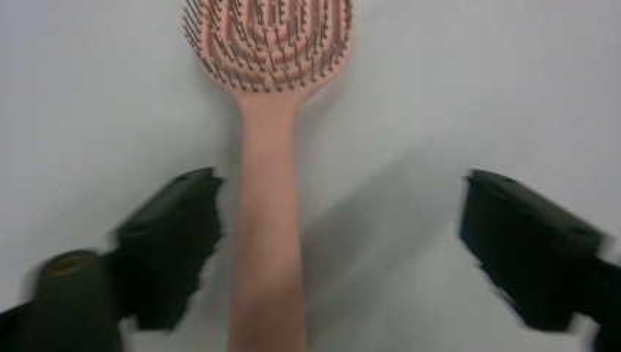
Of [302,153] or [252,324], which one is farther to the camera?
[302,153]

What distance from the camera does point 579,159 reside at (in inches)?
5.78

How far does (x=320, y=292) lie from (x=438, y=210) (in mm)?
65

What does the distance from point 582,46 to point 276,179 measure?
163 mm

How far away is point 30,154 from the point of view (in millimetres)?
149

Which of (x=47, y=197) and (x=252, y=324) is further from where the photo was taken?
(x=47, y=197)

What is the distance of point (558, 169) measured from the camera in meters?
0.146

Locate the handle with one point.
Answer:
(267, 242)

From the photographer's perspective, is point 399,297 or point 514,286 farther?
point 399,297

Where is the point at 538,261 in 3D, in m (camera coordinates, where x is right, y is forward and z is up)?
(0.049, 0.068, -0.018)

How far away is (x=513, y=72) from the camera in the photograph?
15.2 cm

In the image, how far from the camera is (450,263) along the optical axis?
5.59 inches

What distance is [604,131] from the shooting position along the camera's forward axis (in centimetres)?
14.8

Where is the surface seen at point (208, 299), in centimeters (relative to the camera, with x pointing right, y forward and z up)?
(-4.5, 14.1, -5.5)

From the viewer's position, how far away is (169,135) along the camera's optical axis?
0.150 metres

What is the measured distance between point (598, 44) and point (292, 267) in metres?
0.180

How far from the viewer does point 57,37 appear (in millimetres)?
156
